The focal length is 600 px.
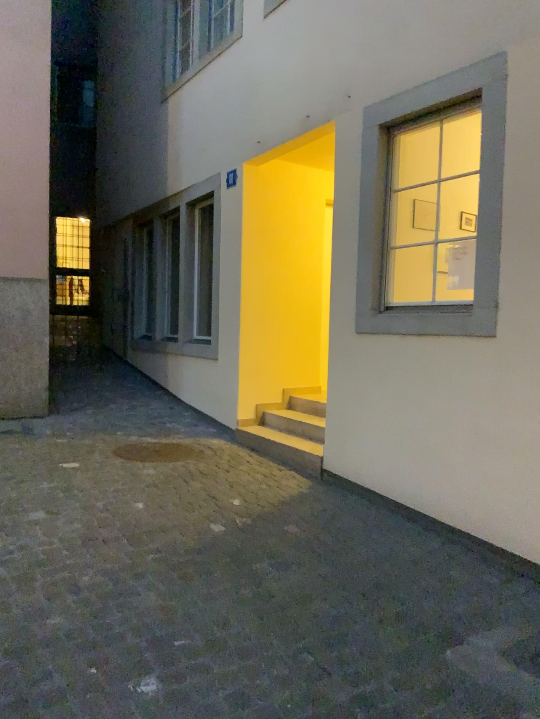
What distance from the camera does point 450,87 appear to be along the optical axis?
11.5 ft

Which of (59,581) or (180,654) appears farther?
(59,581)

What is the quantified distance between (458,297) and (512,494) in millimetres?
1183

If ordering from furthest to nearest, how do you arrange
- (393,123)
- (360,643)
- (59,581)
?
(393,123)
(59,581)
(360,643)

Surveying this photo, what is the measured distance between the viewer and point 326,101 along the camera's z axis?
4.48 m

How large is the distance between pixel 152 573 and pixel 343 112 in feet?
10.8

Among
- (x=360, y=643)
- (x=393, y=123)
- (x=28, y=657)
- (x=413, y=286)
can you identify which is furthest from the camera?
(x=413, y=286)

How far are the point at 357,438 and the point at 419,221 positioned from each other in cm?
173

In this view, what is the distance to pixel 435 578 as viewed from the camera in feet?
9.84

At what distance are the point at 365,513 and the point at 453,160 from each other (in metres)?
2.90

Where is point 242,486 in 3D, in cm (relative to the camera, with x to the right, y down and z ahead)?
(-19, 94, 417)

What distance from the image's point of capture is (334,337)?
431 cm

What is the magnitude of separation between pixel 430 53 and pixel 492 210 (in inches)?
43.7

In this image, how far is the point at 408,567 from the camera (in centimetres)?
309

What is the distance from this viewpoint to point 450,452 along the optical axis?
11.6ft

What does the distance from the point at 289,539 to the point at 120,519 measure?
96cm

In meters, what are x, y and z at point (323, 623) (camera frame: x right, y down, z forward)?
(0.23, 1.14, 2.51)

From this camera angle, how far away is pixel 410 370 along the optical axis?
3777mm

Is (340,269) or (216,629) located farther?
(340,269)

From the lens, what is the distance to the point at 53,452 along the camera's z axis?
4578mm

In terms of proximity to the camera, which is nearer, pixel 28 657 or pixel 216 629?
pixel 28 657

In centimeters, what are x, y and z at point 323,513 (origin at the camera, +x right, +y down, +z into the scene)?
(34, 101, 373)

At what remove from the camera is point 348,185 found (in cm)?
417
